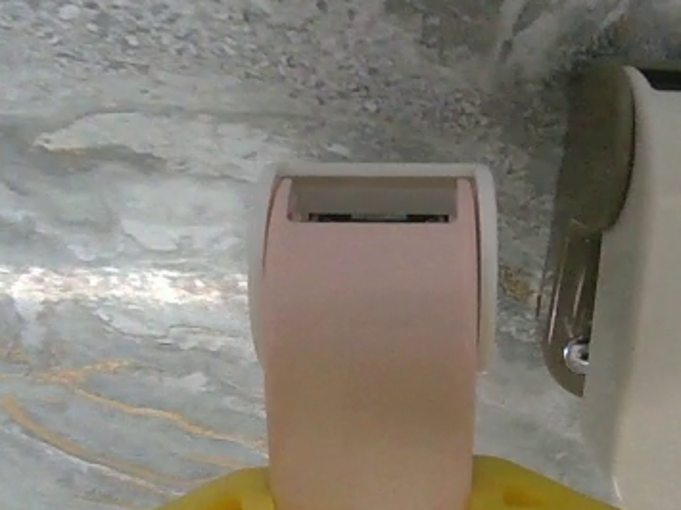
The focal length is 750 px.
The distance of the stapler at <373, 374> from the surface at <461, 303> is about 0.012 metres.
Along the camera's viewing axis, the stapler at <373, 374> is 0.076 metres out.
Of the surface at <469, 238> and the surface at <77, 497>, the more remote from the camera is the surface at <77, 497>.
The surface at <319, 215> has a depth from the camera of 0.082 metres.
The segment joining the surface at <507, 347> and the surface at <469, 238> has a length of 0.074 metres.
